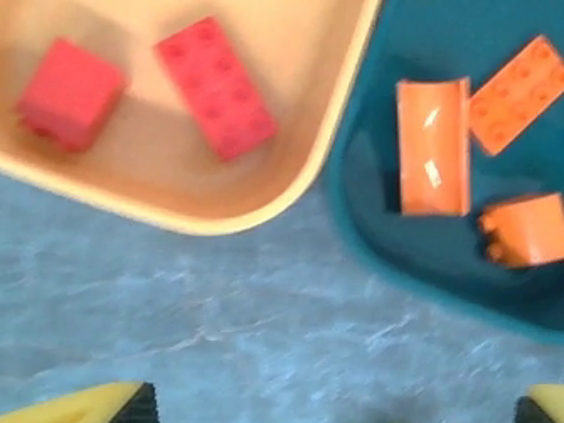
Q: If something struck the small orange studded plastic brick at <534, 76> on its left as seen in the photo, would the small orange studded plastic brick at <534, 76> move toward the middle or the edge of the frame?
A: The edge
Q: If the small orange studded plastic brick at <534, 76> were shoved straight away from the orange curved lego at <433, 108>, which way would it slide in the camera's view, right or left?
A: Right
